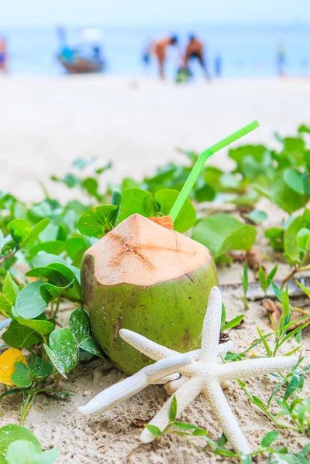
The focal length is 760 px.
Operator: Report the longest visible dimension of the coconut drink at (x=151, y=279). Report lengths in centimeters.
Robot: 31.6 cm.
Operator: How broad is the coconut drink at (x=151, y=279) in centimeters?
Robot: 14.7 cm.
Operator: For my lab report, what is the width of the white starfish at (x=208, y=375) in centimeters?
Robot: 17.9 cm.
